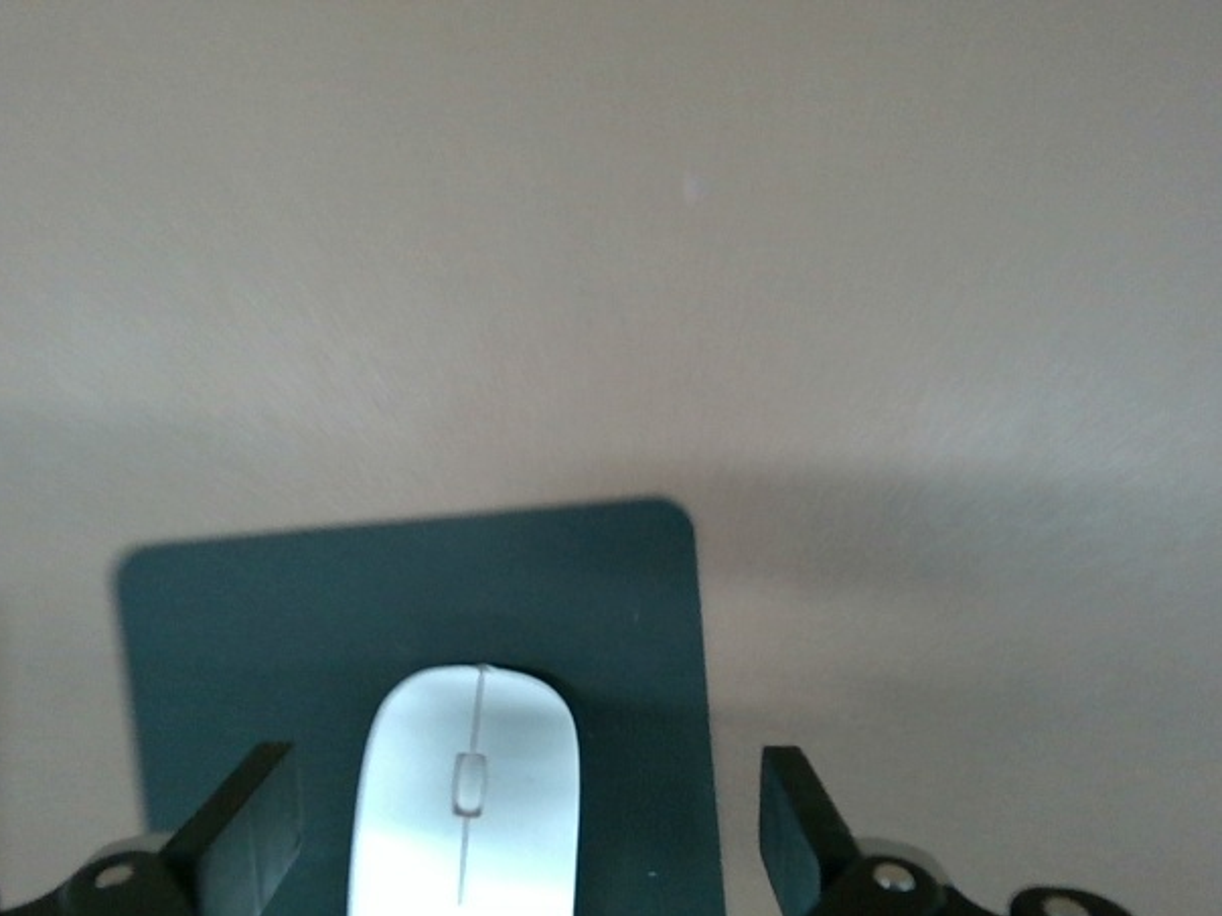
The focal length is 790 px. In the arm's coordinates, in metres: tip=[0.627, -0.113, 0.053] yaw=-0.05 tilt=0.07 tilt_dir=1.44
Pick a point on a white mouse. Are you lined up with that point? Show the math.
White mouse: pixel (463, 811)
Spot straight below the gripper: (537, 744)
Error right in the picture ≈ -0.019 m
Error up in the picture ≈ -0.016 m
Picture right, in the arm's axes = (cos(yaw), sin(yaw)) = (cos(-0.05), sin(-0.05)) = (0.999, -0.050)
Picture up, in the arm's axes = (-sin(yaw), cos(yaw)) = (0.050, 0.999)
Move = error right · picture right + error up · picture up = -0.019 · (0.999, -0.050) + (-0.016) · (0.050, 0.999) = (-0.020, -0.015) m
Target = tip + move = (0.627, -0.113) + (-0.020, -0.015) = (0.607, -0.128) m
Distance to move = √((-0.020)² + (-0.015)²) = 0.025 m
Lined up (within 0.02 m)? 0.025 ≥ 0.02, so no
